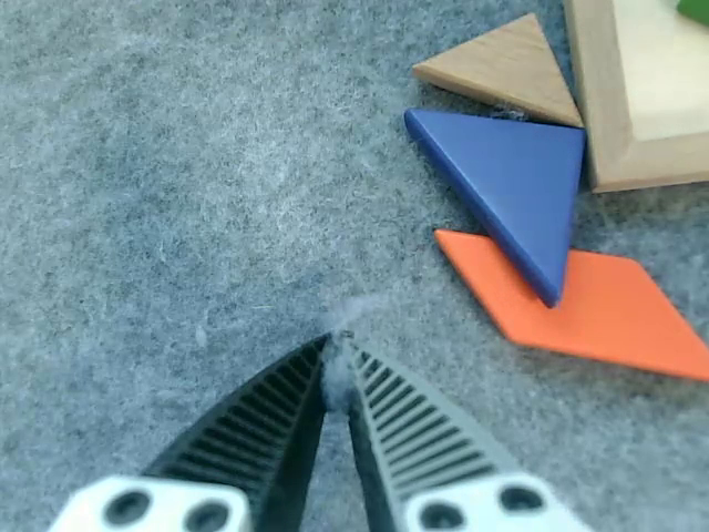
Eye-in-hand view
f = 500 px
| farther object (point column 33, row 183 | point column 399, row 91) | point column 33, row 183 |
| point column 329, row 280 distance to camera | 14 centimetres |
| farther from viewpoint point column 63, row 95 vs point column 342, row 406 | point column 63, row 95 |
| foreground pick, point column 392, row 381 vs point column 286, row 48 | point column 392, row 381 |
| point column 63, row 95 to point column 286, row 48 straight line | 8 centimetres |
